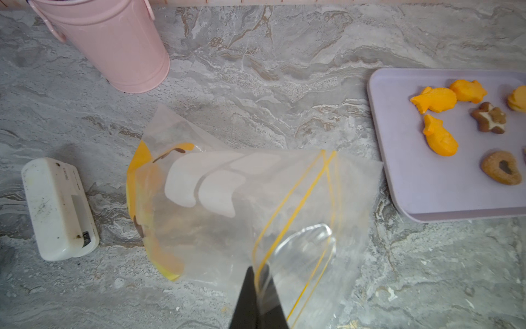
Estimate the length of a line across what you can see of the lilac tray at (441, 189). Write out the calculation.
True size ≈ 22.9 cm
Opposite edges: (446, 69), (446, 220)
Size in pixels = 220 − 69 = 151 px
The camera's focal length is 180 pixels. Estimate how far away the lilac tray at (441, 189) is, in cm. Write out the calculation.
Depth = focal length × true size ÷ size in pixels = 180 × 22.9 ÷ 151 = 27.3 cm
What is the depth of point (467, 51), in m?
0.326
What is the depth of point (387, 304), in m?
0.218
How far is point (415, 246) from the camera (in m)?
0.237
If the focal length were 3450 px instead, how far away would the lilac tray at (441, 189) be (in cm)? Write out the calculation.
Depth = focal length × true size ÷ size in pixels = 3450 × 22.9 ÷ 151 = 523.2 cm
